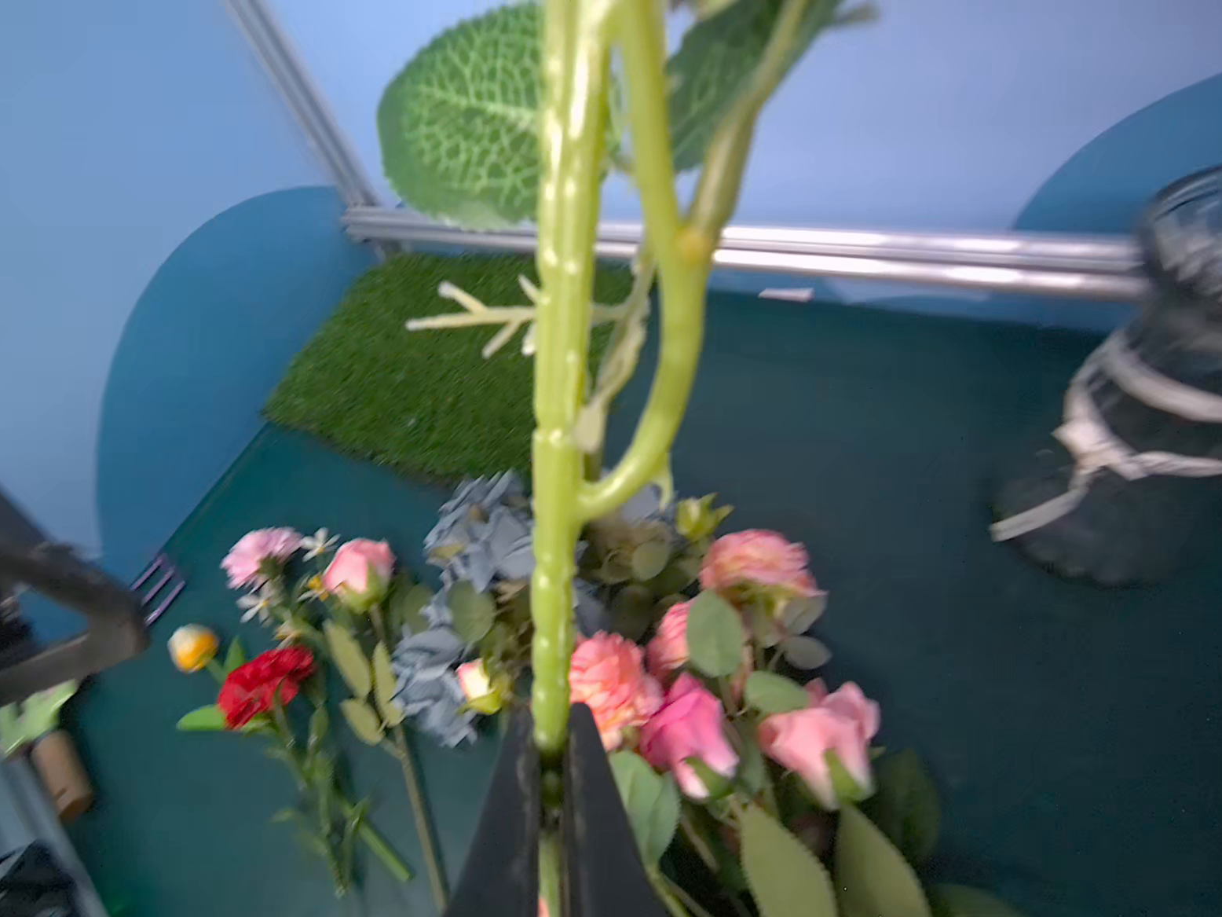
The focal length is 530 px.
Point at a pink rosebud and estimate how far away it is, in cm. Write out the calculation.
Pixel: (683, 731)
Edge pixels: (668, 768), (723, 707)
Size in pixels = √((723 − 668)² + (768 − 707)²) = 82 px
Real size ≈ 4.5 cm
Distance = focal length × real size / size in pixels = 530 × 4.5 / 82 = 29.1 cm
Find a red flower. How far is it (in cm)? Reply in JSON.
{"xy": [269, 676], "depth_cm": 43.9}
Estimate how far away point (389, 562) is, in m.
0.505
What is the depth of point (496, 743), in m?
0.395
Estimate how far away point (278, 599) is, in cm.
52.1
